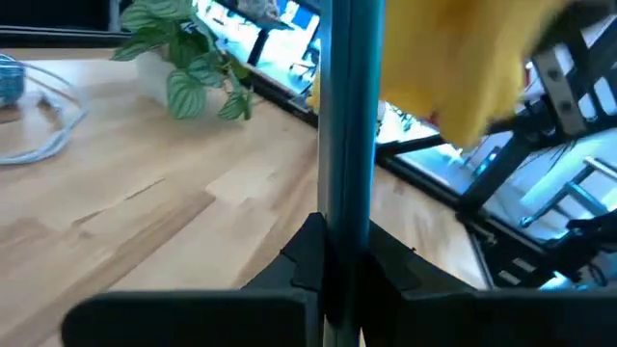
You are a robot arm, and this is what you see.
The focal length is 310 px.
Query: Is the tablet at (348, 135) less than 0.032 m out from the lens?
Result: no
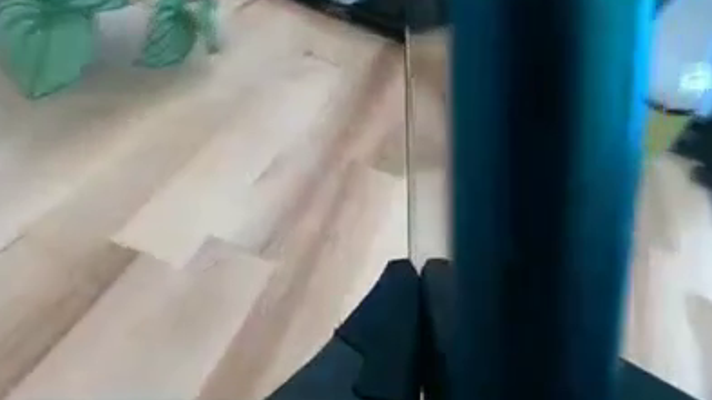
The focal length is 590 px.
Query: Is the surface at (144, 69) less than 0.2 m out from the lens?
Result: no
